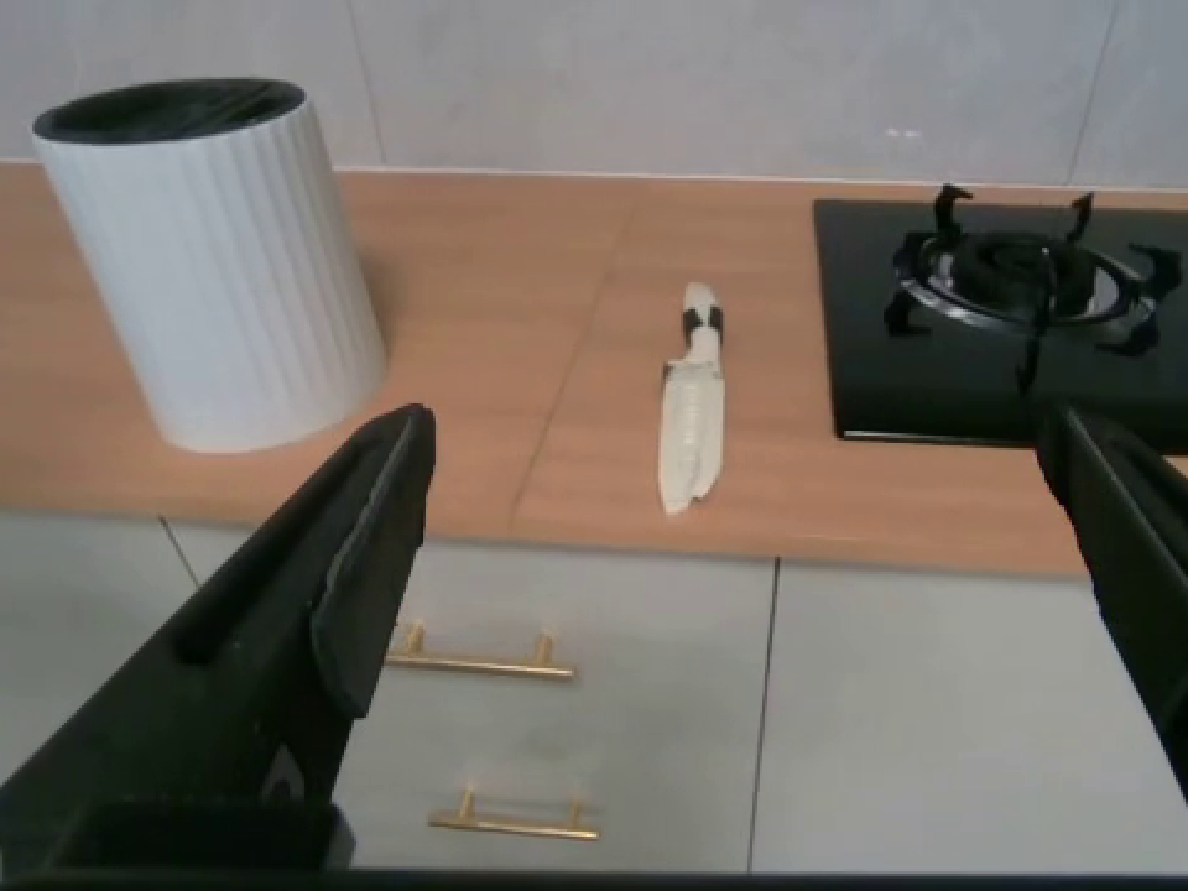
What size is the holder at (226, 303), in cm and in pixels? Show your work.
Physical size ≈ 22.9 cm
Edges: (161, 83), (269, 447)
Size in the image = √((269 - 161)² + (447 - 83)²) = 380 px
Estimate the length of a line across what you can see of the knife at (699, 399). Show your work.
Physical size ≈ 4.3 cm
Edges: (660, 398), (722, 401)
Size in the image = √((722 - 660)² + (401 - 398)²) = 62 px
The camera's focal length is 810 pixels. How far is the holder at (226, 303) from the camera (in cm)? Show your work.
Depth = focal length × physical size / size in the image = 810 × 22.9 / 380 = 48.8 cm
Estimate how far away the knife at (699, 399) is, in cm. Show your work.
Depth = focal length × physical size / size in the image = 810 × 4.3 / 62 = 56.2 cm
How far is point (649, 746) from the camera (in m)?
0.633
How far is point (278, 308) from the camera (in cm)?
47.8
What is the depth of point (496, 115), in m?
0.929
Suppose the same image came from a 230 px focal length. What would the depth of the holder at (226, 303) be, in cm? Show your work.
Depth = focal length × physical size / size in the image = 230 × 22.9 / 380 = 13.9 cm
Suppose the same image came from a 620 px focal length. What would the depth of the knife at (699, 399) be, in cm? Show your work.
Depth = focal length × physical size / size in the image = 620 × 4.3 / 62 = 43.0 cm
